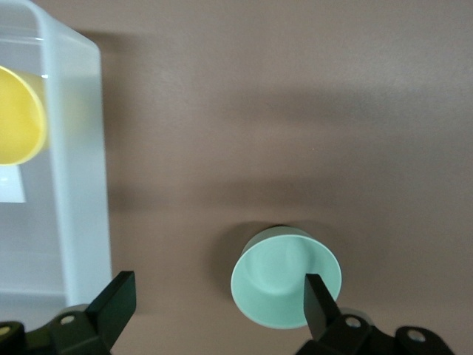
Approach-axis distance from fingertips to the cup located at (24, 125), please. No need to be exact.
12 centimetres.
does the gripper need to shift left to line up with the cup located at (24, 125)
Yep.
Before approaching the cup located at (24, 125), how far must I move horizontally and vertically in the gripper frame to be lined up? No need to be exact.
Left 20 centimetres / up 11 centimetres.
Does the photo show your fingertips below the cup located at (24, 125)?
Yep.
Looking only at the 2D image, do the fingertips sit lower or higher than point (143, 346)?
Higher.
